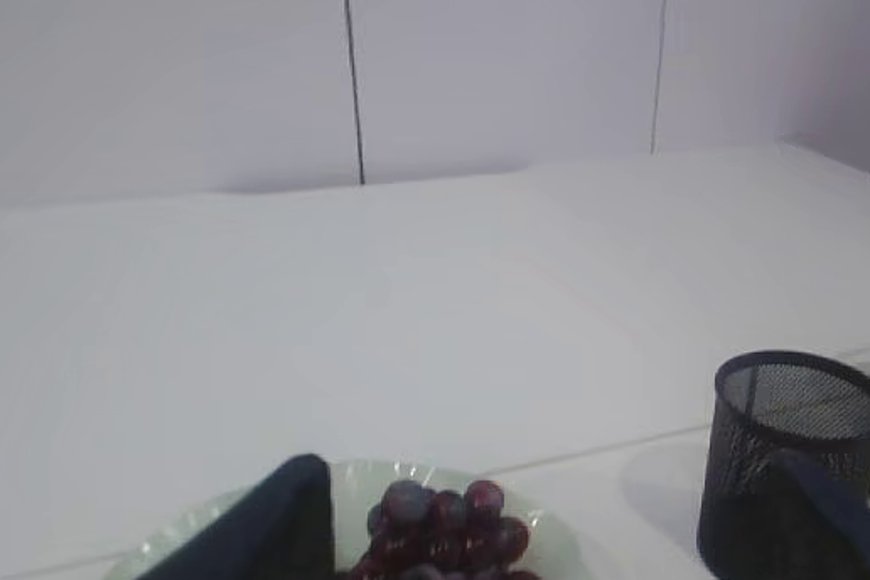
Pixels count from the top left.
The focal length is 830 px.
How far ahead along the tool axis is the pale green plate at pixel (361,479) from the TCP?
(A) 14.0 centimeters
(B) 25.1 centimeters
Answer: (B)
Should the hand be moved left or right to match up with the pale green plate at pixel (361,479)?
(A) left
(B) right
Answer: (A)
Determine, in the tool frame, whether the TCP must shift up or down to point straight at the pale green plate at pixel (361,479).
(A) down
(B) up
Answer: (A)
